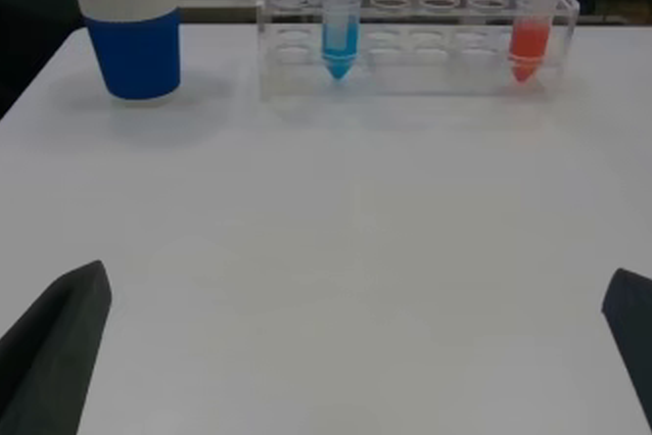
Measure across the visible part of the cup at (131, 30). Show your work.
Physical span ≈ 6.3 cm
Edges: (89, 30), (177, 30)
Span in the image = 177 − 89 = 88 px
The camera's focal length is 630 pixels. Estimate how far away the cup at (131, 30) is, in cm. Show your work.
Depth = focal length × physical span / span in the image = 630 × 6.3 / 88 = 45.1 cm
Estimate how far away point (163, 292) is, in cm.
33.9
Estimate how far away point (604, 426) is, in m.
0.274
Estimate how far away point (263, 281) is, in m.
0.345
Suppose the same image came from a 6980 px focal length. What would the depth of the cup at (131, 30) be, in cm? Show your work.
Depth = focal length × physical span / span in the image = 6980 × 6.3 / 88 = 499.7 cm
